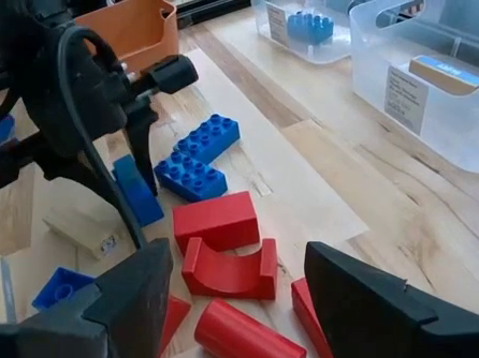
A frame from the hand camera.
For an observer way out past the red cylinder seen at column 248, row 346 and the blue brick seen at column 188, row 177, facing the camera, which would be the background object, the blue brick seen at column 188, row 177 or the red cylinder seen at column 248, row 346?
the red cylinder
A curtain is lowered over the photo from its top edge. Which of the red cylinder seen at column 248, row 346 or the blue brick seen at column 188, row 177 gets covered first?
the blue brick
